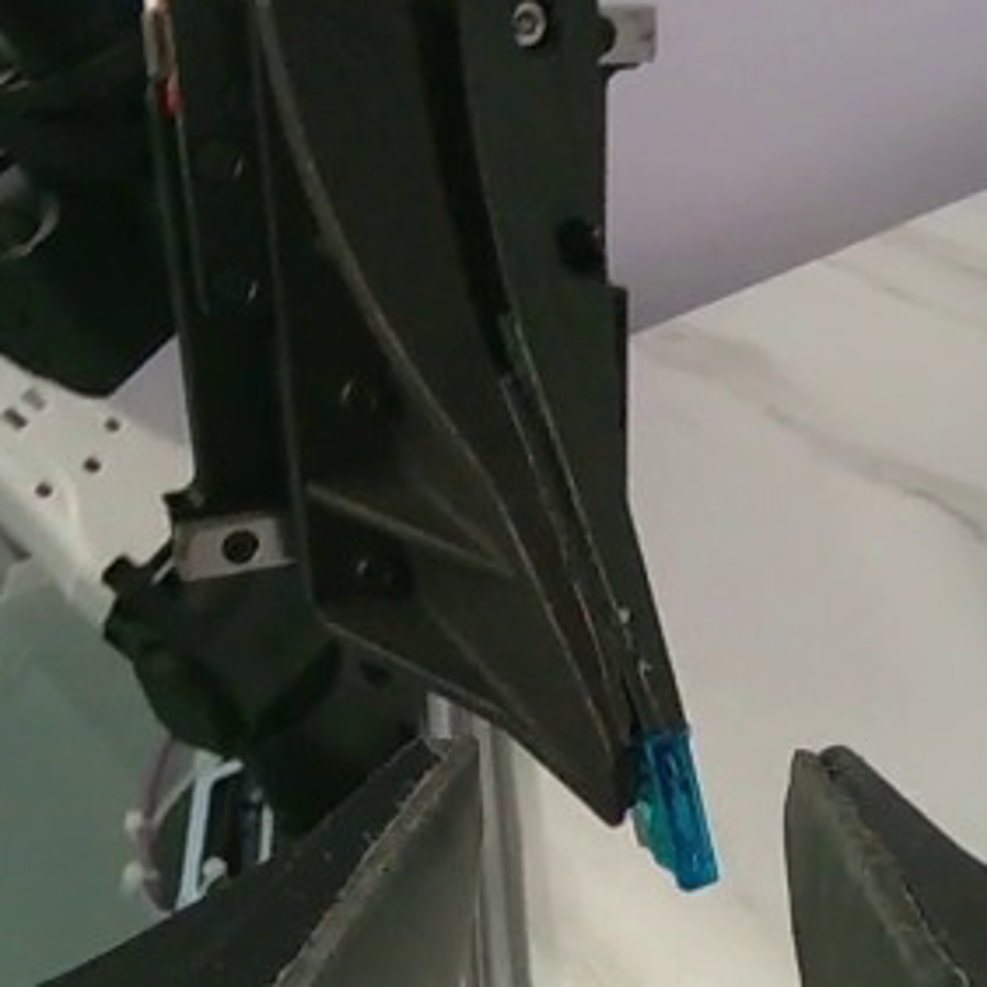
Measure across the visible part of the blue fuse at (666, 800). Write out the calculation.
True size ≈ 2.0 cm
Endpoints: (652, 732), (685, 890)
Size in pixels = √((685 - 652)² + (890 - 732)²) = 161 px
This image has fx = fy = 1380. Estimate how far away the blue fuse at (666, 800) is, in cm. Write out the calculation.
Depth = focal length · true size / size in pixels = 1380 · 2.0 / 161 = 17.1 cm
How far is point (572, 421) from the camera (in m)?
0.19
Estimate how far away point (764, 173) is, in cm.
77.5
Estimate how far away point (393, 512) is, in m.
0.20
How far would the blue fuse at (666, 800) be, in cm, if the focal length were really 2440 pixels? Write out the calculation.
Depth = focal length · true size / size in pixels = 2440 · 2.0 / 161 = 30.3 cm
